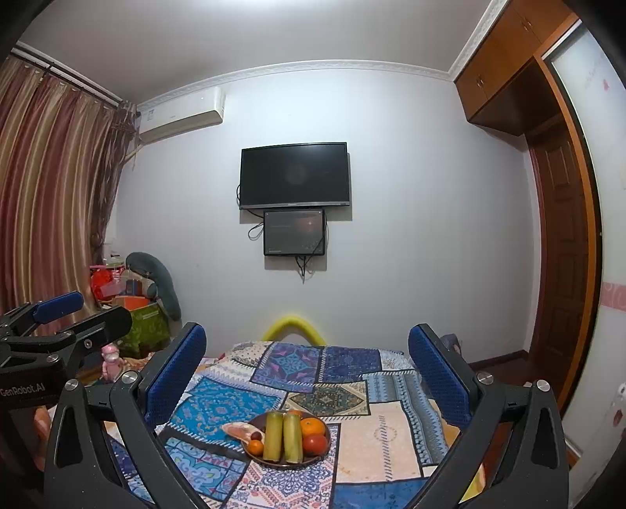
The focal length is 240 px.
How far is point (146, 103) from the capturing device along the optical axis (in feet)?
5.44

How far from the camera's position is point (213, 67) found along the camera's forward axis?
4.808 feet

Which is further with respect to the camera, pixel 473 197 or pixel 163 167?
pixel 163 167

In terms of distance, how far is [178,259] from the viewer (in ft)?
5.57

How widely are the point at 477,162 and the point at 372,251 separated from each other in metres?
1.16

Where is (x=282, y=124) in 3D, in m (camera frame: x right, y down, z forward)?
(-0.169, -0.992, 1.584)

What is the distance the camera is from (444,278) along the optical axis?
4.956 feet

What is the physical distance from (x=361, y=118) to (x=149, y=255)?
6.257 ft

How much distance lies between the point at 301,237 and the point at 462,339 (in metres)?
1.45

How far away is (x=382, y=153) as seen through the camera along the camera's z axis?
4.991ft

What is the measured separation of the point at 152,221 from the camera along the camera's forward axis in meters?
1.72

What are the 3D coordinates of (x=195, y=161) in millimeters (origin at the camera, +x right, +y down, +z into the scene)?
(-871, -777, 1670)

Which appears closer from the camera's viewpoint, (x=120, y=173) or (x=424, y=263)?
(x=424, y=263)

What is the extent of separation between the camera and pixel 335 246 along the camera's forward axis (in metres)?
1.58

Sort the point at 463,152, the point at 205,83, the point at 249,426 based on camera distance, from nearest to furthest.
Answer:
1. the point at 249,426
2. the point at 463,152
3. the point at 205,83

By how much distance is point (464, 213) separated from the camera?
1474mm

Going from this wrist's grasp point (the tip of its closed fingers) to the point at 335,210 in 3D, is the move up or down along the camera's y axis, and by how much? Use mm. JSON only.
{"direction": "up", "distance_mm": 358}

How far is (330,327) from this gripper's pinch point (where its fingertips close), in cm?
154.6

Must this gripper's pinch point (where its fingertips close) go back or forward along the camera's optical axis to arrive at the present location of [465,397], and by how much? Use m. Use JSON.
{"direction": "back", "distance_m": 0.065}

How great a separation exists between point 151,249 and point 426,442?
211.2 centimetres

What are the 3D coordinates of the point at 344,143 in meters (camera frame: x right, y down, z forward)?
(0.259, -0.781, 1.482)

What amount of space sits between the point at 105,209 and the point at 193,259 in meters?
1.04

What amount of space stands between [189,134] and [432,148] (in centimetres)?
193.7

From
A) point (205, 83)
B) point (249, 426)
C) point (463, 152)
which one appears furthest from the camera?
point (205, 83)

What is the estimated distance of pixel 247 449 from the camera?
14.76 inches

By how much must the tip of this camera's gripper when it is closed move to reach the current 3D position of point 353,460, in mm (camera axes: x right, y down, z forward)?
(97, 371, 230)

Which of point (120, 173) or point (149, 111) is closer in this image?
point (149, 111)
